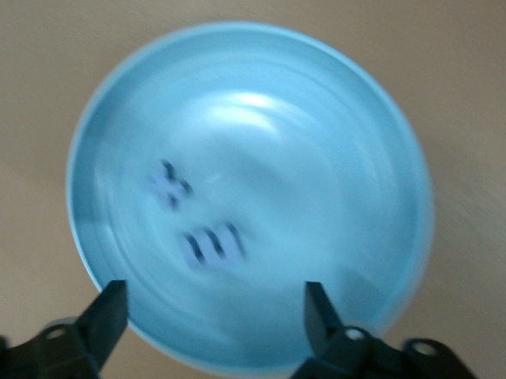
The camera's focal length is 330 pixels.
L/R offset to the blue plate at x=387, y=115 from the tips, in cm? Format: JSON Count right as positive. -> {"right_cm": 8.3}
